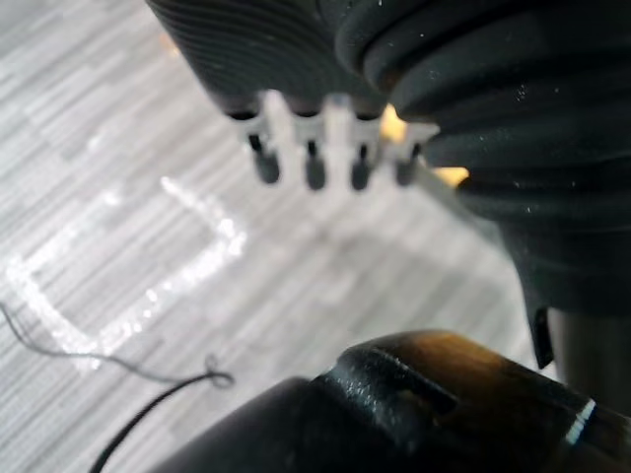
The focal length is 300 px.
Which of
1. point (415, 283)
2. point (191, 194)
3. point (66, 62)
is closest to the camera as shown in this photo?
point (415, 283)

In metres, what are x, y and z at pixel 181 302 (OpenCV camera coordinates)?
(-0.285, 0.112, 0.605)

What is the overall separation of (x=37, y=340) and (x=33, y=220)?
0.28 metres

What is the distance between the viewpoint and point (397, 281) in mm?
591

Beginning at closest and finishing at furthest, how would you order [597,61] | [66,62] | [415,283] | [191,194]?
[597,61], [415,283], [191,194], [66,62]

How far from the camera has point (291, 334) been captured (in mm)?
575

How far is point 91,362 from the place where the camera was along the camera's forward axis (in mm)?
579

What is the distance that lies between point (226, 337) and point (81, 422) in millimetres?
303

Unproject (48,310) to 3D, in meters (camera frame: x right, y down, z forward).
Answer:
(-0.562, 0.132, 0.615)

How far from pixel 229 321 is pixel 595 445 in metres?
0.59

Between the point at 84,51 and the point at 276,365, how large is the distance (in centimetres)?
101.9

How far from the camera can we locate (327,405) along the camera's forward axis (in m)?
0.06

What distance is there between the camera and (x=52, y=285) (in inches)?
24.87

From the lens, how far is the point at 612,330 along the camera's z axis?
90 mm

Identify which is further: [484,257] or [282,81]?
[484,257]

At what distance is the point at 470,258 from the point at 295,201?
0.38m

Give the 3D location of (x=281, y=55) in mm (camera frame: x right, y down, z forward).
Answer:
(-10, -44, 69)

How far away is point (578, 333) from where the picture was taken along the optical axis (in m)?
0.07

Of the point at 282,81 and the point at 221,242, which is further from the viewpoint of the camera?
the point at 221,242

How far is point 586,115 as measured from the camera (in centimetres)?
7.1

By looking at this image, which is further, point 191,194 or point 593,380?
point 191,194

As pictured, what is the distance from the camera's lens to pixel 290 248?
0.63 metres

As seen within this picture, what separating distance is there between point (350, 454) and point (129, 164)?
852 millimetres
